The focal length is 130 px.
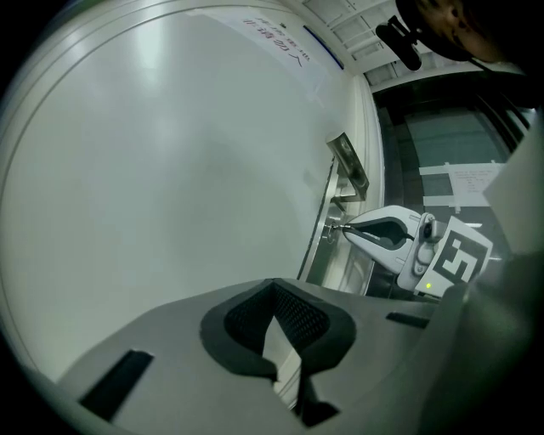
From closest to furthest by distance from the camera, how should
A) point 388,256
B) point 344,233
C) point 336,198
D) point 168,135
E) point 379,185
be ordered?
1. point 168,135
2. point 388,256
3. point 344,233
4. point 336,198
5. point 379,185

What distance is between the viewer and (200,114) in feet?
0.330

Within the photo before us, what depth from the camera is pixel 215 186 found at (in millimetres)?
116

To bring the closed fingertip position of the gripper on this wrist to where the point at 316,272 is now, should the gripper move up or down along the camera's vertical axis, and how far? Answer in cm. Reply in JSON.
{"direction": "down", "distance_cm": 3.9}

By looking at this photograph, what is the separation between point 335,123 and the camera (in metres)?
0.253

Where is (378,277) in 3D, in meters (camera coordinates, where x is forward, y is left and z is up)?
(0.356, -0.375, -0.219)

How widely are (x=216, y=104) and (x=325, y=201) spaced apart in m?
0.209

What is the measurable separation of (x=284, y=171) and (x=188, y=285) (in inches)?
6.73

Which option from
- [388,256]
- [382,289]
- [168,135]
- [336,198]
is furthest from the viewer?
[382,289]

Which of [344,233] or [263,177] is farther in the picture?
[344,233]

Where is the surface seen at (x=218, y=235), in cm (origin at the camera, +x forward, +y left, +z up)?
(11.9, 5.4, -1.9)

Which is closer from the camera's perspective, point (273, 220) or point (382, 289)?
point (273, 220)

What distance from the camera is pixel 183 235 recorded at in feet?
0.330

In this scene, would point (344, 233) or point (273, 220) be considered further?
point (344, 233)

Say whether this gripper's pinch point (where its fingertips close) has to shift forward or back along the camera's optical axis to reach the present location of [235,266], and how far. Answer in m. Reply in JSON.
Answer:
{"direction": "forward", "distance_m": 0.019}

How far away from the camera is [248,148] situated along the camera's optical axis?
134mm

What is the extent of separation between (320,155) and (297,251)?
170mm

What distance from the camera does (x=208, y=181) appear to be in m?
0.112

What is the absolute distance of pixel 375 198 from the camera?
0.283 metres

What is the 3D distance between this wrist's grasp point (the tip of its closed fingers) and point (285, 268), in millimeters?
63

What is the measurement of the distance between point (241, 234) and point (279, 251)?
57 mm

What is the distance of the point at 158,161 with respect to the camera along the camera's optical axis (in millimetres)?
85

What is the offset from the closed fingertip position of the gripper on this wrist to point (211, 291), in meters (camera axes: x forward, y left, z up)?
(0.000, 0.070, -0.022)

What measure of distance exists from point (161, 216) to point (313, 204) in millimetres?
195

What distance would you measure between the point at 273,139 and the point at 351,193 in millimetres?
154

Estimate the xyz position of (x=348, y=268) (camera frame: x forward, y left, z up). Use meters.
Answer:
(0.221, -0.148, -0.104)

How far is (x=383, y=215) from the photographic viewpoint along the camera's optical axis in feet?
0.504
